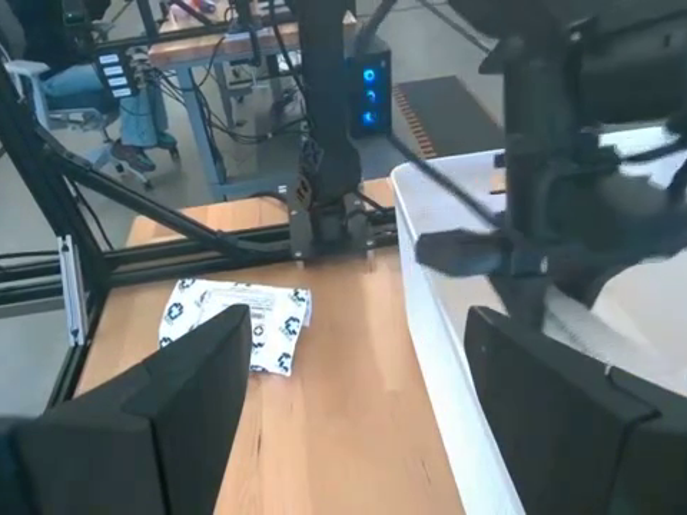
The camera sees the point at (113,309) at a depth of 25.8 inches.
The camera sees the point at (646,90) at a depth of 9.7 inches.
The camera sees the point at (66,376) at a depth of 22.2 inches.
The camera sees the point at (209,376) at a depth of 2.9 inches.
The camera sees the point at (165,424) at a depth of 2.3 inches.
The camera sees the point at (126,332) at a depth of 24.4 inches.
As far as I can tell, the point at (178,55) is 72.8 inches from the camera.
